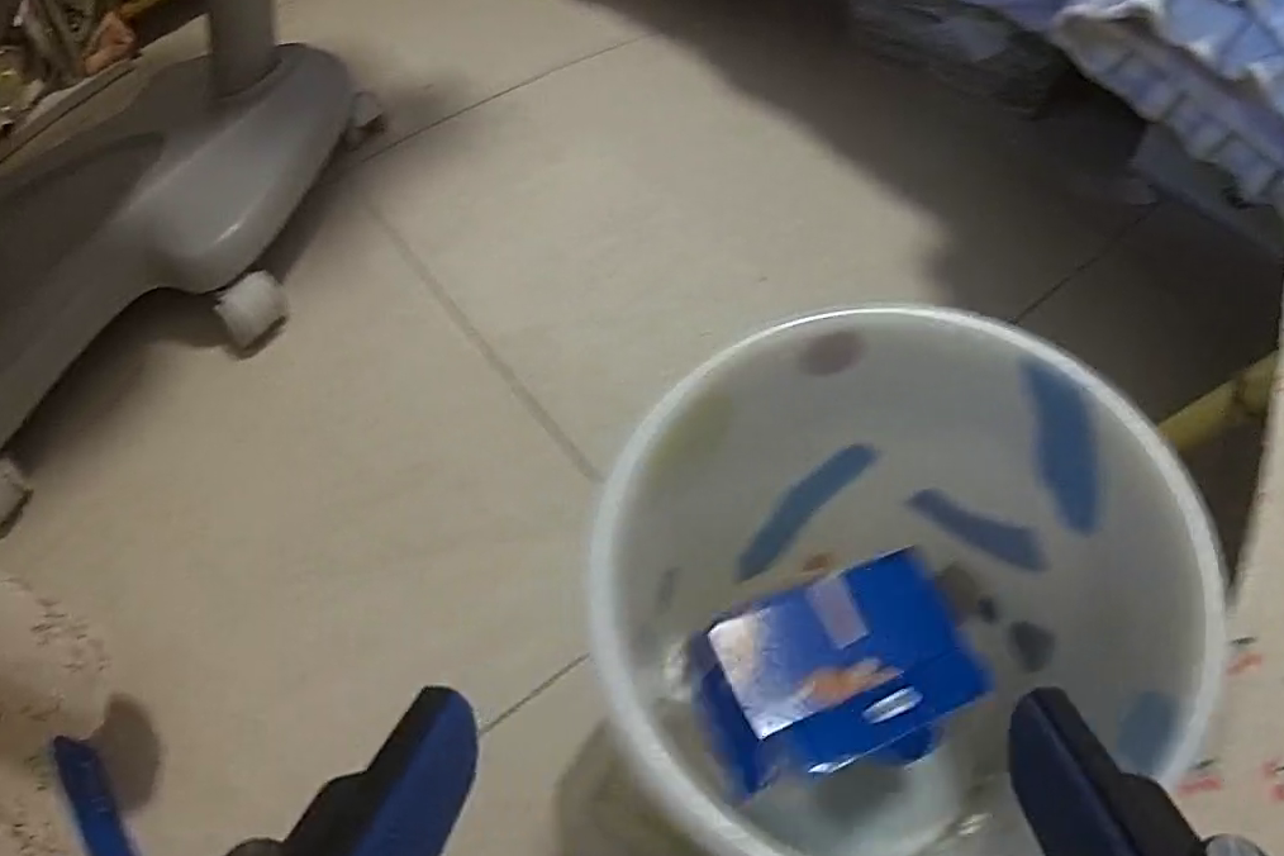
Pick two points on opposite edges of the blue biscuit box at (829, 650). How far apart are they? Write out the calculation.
Actual size ~ 7.2 cm
Edges: (807, 584), (866, 757)
Apparent size = sqrt((866 - 807)**2 + (757 - 584)**2) = 183 px
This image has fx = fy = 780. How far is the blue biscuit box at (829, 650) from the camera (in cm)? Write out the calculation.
Distance from the camera = focal length * actual size / apparent size = 780 * 7.2 / 183 = 30.7 cm
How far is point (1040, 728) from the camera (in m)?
0.100
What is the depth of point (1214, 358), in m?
0.671
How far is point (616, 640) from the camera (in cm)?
18.8
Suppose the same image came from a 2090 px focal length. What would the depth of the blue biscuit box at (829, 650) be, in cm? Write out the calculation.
Distance from the camera = focal length * actual size / apparent size = 2090 * 7.2 / 183 = 82.2 cm
